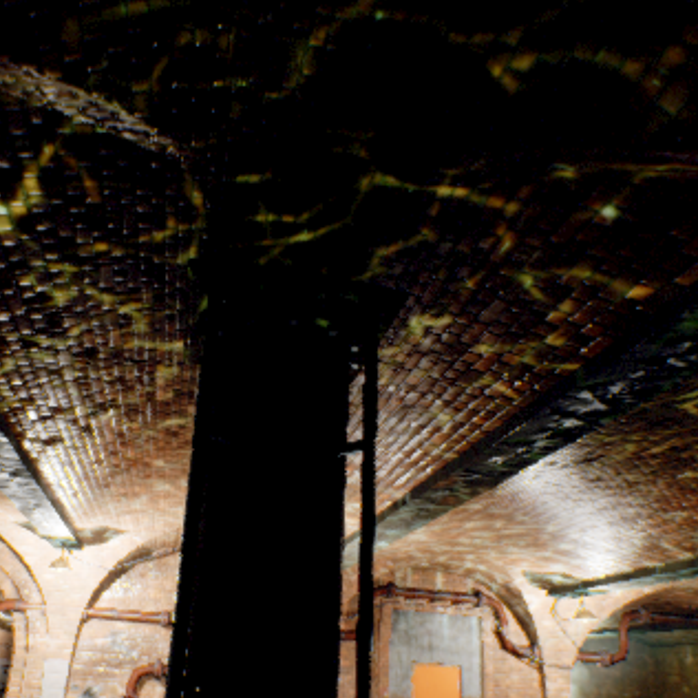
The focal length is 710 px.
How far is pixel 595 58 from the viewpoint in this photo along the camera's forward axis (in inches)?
119

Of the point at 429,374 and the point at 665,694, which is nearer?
the point at 429,374

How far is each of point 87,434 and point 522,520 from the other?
664 centimetres

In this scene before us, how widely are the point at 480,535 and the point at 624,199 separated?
903cm

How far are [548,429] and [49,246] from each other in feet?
13.2

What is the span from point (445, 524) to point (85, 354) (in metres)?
6.66

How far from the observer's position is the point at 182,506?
11.1m

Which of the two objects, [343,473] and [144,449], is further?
[144,449]

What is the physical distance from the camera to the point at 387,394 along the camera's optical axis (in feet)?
20.6

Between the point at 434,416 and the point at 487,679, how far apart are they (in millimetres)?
10652

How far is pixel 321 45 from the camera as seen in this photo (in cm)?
319

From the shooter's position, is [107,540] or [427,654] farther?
[427,654]

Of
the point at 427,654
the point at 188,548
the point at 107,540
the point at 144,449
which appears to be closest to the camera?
the point at 188,548

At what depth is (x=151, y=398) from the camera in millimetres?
6726

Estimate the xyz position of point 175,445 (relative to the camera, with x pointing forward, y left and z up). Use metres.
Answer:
(8.10, 2.07, -1.16)

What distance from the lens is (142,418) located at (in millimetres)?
7197

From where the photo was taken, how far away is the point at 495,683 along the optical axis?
586 inches

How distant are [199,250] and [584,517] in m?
8.00

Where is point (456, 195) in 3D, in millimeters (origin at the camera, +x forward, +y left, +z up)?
(4002, -537, 787)

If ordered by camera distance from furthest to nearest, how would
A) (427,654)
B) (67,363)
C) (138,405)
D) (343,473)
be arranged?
(427,654)
(138,405)
(67,363)
(343,473)

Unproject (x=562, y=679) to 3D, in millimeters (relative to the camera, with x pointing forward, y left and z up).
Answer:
(15042, -4444, -7041)

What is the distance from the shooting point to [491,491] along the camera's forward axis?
28.3 ft

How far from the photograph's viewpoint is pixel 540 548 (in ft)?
41.1
